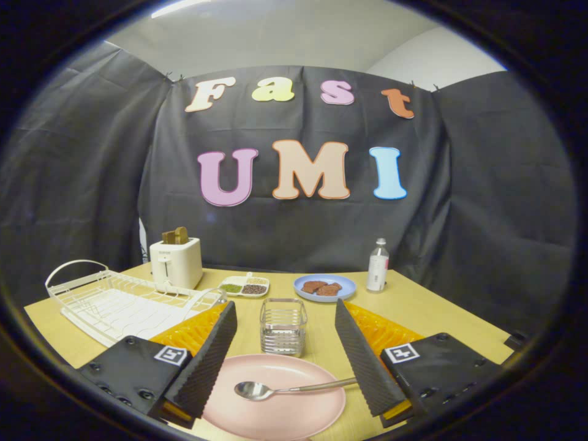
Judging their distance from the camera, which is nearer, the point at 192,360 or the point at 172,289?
the point at 192,360

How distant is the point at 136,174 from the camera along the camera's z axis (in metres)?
0.917

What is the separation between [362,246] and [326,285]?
43.1 cm

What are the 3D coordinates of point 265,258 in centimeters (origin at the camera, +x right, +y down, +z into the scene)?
(-14.4, 22.1, 99.0)

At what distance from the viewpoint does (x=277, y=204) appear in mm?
986

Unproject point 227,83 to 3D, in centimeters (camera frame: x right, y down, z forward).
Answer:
(-42.5, -103.5, 95.5)

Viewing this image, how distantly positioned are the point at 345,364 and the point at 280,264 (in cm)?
76.4

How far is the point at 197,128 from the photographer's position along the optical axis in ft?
3.111

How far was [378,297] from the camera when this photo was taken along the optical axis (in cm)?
54.0

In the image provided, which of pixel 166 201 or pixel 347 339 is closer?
pixel 347 339

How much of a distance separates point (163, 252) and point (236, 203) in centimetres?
53.7

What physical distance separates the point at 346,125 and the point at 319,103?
0.741 feet

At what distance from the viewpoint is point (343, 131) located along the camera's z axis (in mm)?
991

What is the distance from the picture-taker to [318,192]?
999 millimetres

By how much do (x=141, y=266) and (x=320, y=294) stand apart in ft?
2.742

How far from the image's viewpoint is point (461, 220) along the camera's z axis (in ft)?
2.794

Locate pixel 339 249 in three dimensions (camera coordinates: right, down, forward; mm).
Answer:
(233, 168, 992)

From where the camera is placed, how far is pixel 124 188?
2.820 ft

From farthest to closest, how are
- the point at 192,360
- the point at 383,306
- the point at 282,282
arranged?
the point at 282,282 → the point at 383,306 → the point at 192,360

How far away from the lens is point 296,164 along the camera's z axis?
3.239 feet

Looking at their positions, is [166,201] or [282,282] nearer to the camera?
[282,282]

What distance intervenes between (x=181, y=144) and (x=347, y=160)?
3.059 ft

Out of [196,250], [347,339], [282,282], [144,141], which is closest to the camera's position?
[347,339]
